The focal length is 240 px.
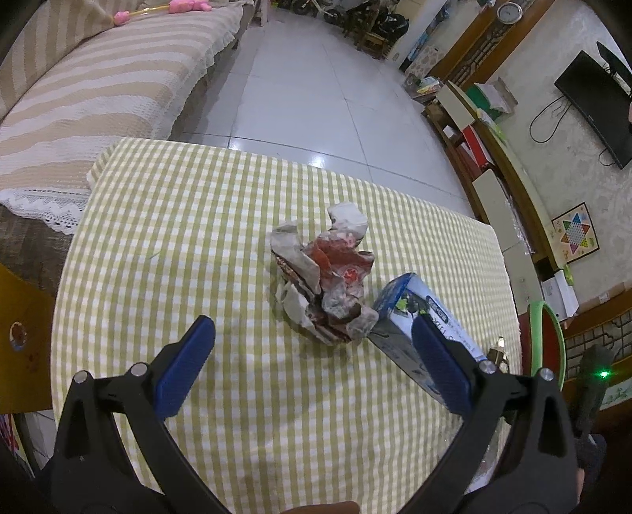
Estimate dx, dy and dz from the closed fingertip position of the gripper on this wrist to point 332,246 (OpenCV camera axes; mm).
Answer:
(10, -36, 5)

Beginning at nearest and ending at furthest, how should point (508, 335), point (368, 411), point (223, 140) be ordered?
point (368, 411) < point (508, 335) < point (223, 140)

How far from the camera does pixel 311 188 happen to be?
0.714 feet

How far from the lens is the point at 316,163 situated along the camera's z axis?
2.928 feet

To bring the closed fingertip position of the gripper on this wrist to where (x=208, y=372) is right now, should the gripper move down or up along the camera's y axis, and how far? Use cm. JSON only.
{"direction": "down", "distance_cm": 4.1}

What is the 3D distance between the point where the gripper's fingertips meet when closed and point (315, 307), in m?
0.011

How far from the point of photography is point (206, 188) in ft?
0.584

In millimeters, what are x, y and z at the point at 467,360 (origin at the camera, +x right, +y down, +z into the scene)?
(55, 41, 69)

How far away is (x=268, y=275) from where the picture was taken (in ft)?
0.552

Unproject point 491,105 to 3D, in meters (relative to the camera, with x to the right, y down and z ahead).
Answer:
(1.285, -1.042, 1.191)

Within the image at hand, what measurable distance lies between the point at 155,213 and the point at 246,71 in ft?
4.400

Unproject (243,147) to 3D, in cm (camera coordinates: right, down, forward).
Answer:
(-25.8, -36.5, 79.7)

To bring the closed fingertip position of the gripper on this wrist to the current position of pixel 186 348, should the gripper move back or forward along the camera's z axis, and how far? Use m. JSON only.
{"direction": "back", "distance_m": 0.051}

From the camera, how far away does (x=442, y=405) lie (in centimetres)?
17.1

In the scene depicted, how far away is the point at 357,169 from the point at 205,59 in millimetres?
715

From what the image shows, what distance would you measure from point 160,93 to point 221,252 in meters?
0.353

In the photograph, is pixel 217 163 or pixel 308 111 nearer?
pixel 217 163

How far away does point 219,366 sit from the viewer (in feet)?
0.423

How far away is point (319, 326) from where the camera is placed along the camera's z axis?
0.461 ft

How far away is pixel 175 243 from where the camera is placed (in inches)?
5.91

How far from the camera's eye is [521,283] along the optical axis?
0.906 m

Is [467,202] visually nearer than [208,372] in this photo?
No

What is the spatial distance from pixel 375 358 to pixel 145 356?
0.534 ft

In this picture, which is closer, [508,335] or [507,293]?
[508,335]

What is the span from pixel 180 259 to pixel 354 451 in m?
0.186

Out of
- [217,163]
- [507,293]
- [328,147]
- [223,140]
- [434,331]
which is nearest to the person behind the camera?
[434,331]

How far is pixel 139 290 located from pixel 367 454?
201mm
